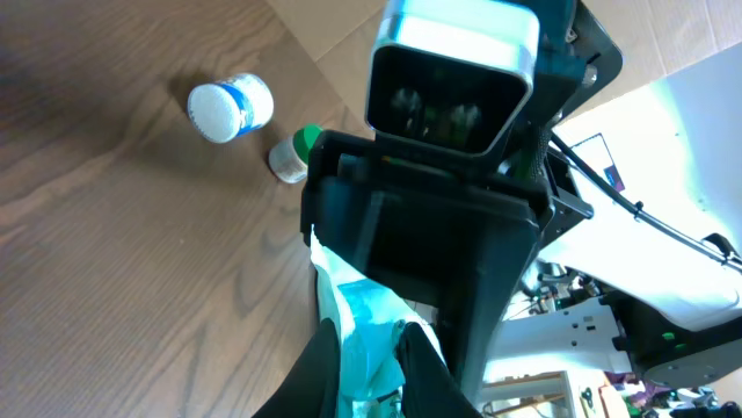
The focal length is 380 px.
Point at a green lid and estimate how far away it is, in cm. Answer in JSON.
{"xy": [305, 137], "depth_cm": 55.4}
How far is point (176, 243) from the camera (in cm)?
42.3
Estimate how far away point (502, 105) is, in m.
0.107
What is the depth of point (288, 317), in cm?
51.1
